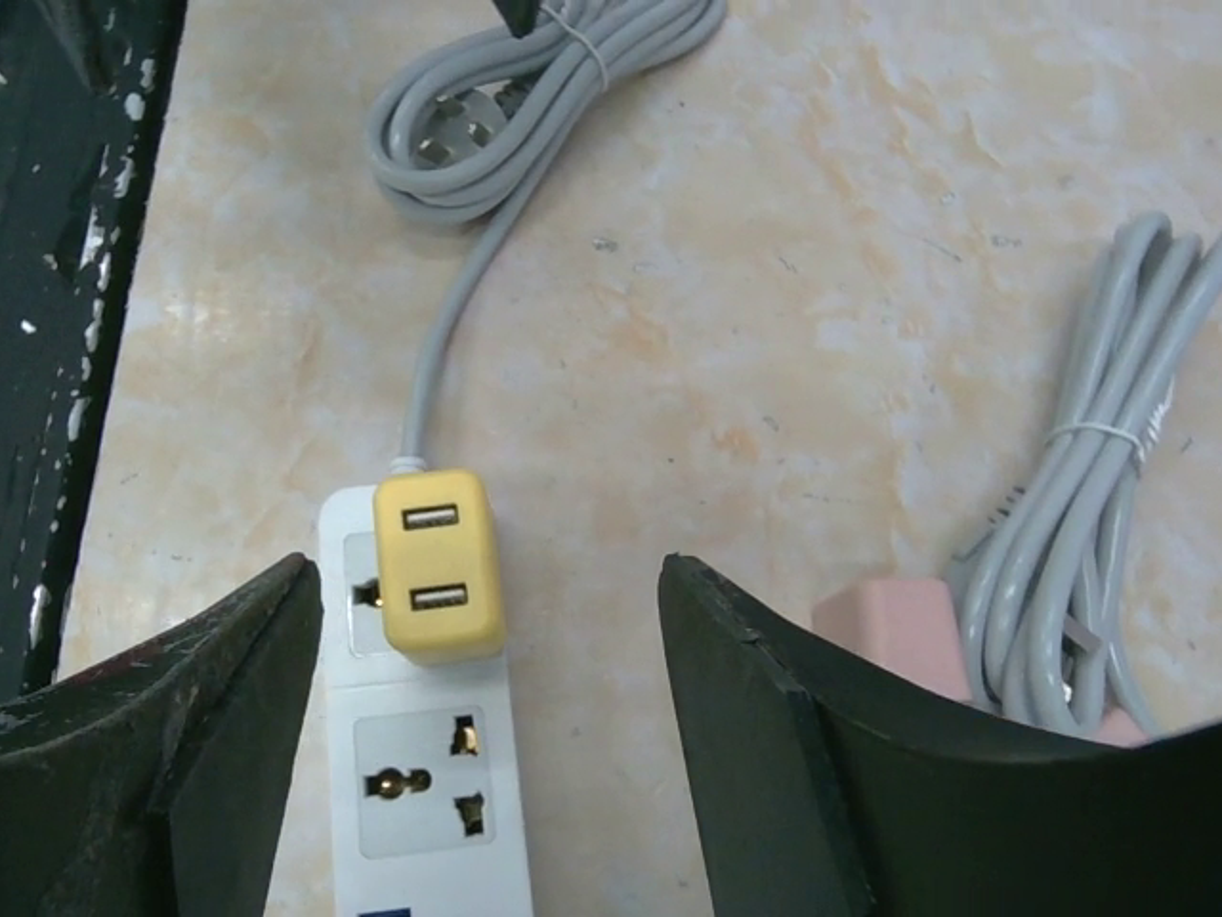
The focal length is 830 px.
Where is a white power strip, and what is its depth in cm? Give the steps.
Position in the image: (428, 826)
Edges: (328, 708), (509, 698)
Apparent size = sqrt((509 - 328)**2 + (708 - 698)**2) = 181 px
Real size ~ 4.7 cm
Depth = focal length * real size / apparent size = 830 * 4.7 / 181 = 21.6 cm
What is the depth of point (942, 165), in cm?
30.5
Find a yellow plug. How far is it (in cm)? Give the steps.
Position in the image: (434, 516)
Edges: (426, 471), (448, 661)
Apparent size = sqrt((448 - 426)**2 + (661 - 471)**2) = 191 px
Real size ~ 4.2 cm
Depth = focal length * real size / apparent size = 830 * 4.2 / 191 = 18.3 cm
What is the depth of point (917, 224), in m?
0.30
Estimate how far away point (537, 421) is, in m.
0.27
